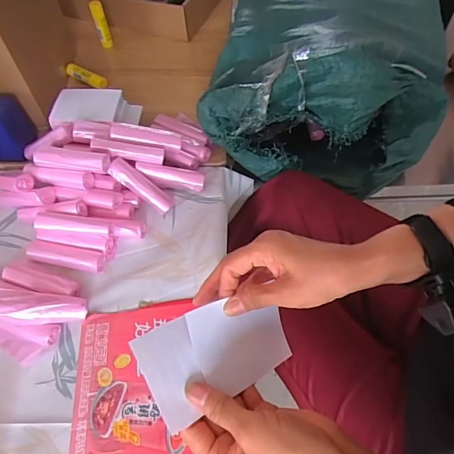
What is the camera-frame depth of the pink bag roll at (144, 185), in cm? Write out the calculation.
Opposite edges: (111, 163), (170, 209)
Physical size parallel to the image plane ≈ 12.3 cm
Size in pixels = √((170 − 111)² + (209 − 163)²) = 75 px
Focal length ≈ 400 px
Depth = focal length × physical size ÷ size in pixels = 400 × 12.3 ÷ 75 = 65.6 cm
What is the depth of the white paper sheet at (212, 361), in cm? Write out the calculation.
Opposite edges: (147, 386), (281, 321)
Physical size parallel to the image plane ≈ 13.3 cm
Size in pixels = √((281 − 147)² + (386 − 321)²) = 149 px
Depth = focal length × physical size ÷ size in pixels = 400 × 13.3 ÷ 149 = 35.7 cm
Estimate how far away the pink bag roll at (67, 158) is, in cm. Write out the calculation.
Opposite edges: (33, 154), (110, 164)
Physical size parallel to the image plane ≈ 12.2 cm
Size in pixels = √((110 − 33)² + (164 − 154)²) = 78 px
Depth = focal length × physical size ÷ size in pixels = 400 × 12.2 ÷ 78 = 62.6 cm
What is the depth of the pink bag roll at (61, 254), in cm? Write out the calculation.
Opposite edges: (26, 248), (105, 263)
Physical size parallel to the image plane ≈ 12.3 cm
Size in pixels = √((105 − 26)² + (263 − 248)²) = 80 px
Depth = focal length × physical size ÷ size in pixels = 400 × 12.3 ÷ 80 = 61.5 cm
